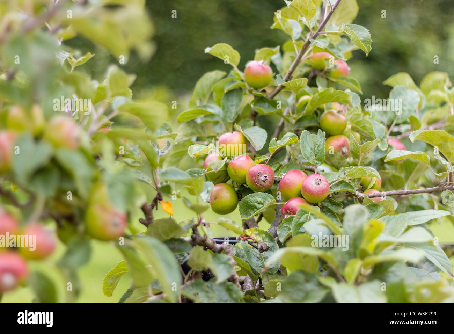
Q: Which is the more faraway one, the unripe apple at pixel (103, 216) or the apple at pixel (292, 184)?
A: apple
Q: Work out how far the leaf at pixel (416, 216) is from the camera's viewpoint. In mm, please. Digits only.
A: 756
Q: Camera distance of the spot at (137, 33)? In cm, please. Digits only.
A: 55.7
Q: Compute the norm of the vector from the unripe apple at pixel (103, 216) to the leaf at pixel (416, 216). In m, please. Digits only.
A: 0.420
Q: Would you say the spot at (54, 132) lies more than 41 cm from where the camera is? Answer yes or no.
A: yes
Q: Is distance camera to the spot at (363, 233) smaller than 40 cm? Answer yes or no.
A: no
